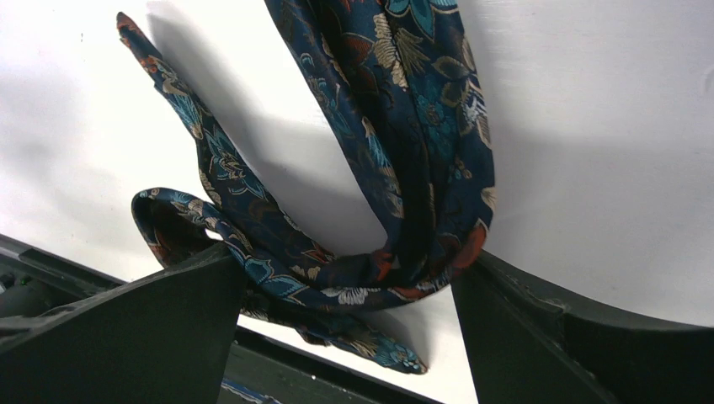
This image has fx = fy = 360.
How far back from the lens is the spot at pixel (418,164), in inches? A rough figure will do.
5 inches
Which is nearer to us in this shot, the spot at pixel (571,331) or the spot at pixel (33,193)?
The spot at pixel (571,331)
Pick the nearer of the spot at pixel (130,109) and the spot at pixel (274,131).
The spot at pixel (274,131)
Q: distance between the spot at pixel (274,131) and the spot at pixel (485,321), in inches? A rough figure will do.
5 inches
what depth is the spot at pixel (699,225) at
Report lengths in inches. A rough figure will do.
4 inches
